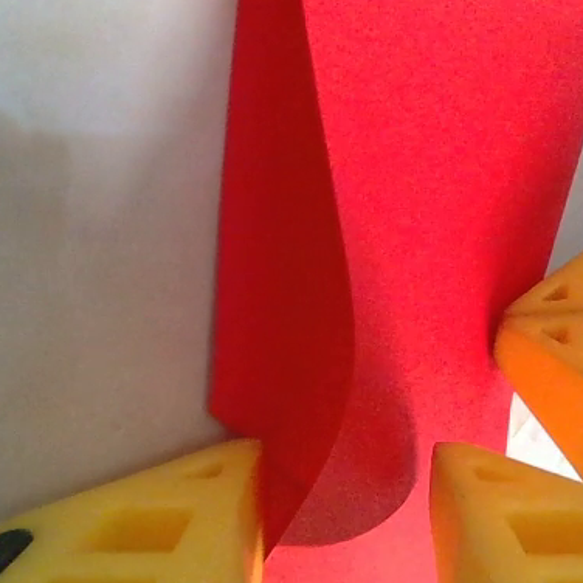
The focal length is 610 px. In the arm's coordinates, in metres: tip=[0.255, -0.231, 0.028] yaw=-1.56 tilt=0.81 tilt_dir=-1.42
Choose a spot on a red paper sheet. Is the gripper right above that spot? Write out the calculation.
Red paper sheet: at (428, 14)
Spot straight below the gripper: (290, 432)
Gap right in the image: about 0.029 m
Gap up in the image: about 0.066 m
Image right, in the arm's axes = (cos(yaw), sin(yaw)) = (cos(-1.56), sin(-1.56)) = (0.011, -1.000)
Image up, in the arm's axes = (-sin(yaw), cos(yaw)) = (1.000, 0.011)
Move = gap right * image right + gap up * image up = 0.029 * (0.011, -1.000) + 0.066 * (1.000, 0.011) = (0.066, -0.028) m
New position = tip + move = (0.255, -0.231) + (0.066, -0.028) = (0.321, -0.259) m
Distance to move = sqrt(0.066^2 + (-0.028)^2) = 0.072 m
Lined up (within 0.02 m)? 0.072 >= 0.02, so no
